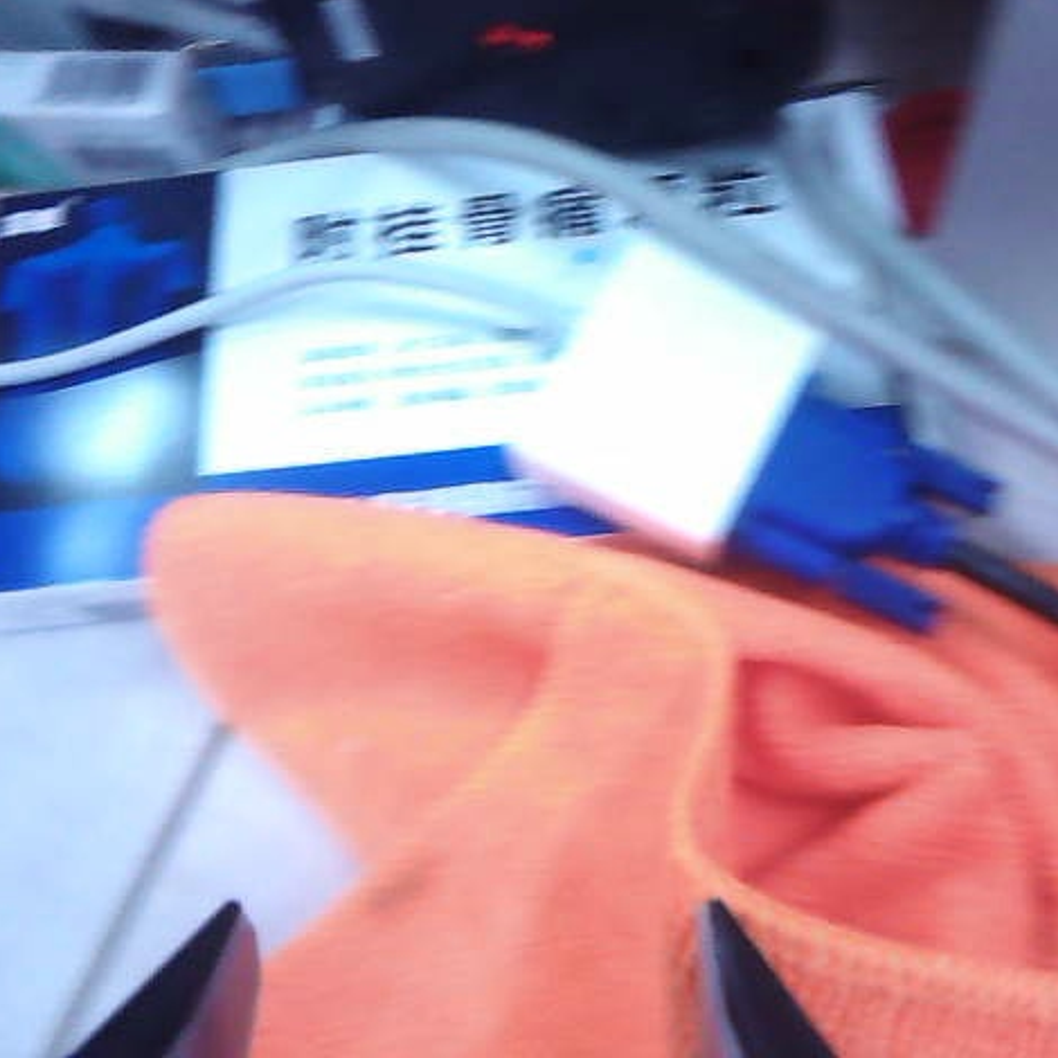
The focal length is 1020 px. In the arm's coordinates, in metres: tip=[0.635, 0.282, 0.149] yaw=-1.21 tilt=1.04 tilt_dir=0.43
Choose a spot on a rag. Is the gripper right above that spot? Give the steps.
Rag: at (852, 834)
Where the gripper would land: (559, 965)
Gap right in the image ≈ 0.044 m
Gap up in the image ≈ 0.021 m
Image right, in the arm's axes = (cos(yaw), sin(yaw)) = (cos(-1.21), sin(-1.21)) = (0.353, -0.936)
Image up, in the arm's axes = (-sin(yaw), cos(yaw)) = (0.936, 0.353)
Move = gap right * image right + gap up * image up = 0.044 * (0.353, -0.936) + 0.021 * (0.936, 0.353) = (0.035, -0.034) m
Goal = tip + move = (0.635, 0.282) + (0.035, -0.034) = (0.670, 0.248) m
Distance to move = sqrt(0.035^2 + (-0.034)^2) = 0.049 m
Lined up (within 0.02 m)? 0.049 >= 0.02, so no
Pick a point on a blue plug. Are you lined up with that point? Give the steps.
Blue plug: at (820, 491)
Where the gripper would land: (559, 965)
Gap right in the image ≈ 0.042 m
Gap up in the image ≈ 0.072 m
Image right, in the arm's axes = (cos(yaw), sin(yaw)) = (cos(-1.21), sin(-1.21)) = (0.353, -0.936)
Image up, in the arm's axes = (-sin(yaw), cos(yaw)) = (0.936, 0.353)
Move = gap right * image right + gap up * image up = 0.042 * (0.353, -0.936) + 0.072 * (0.936, 0.353) = (0.082, -0.014) m
Goal = tip + move = (0.635, 0.282) + (0.082, -0.014) = (0.717, 0.268) m
Distance to move = sqrt(0.082^2 + (-0.014)^2) = 0.083 m
Lined up (within 0.02 m)? 0.083 >= 0.02, so no
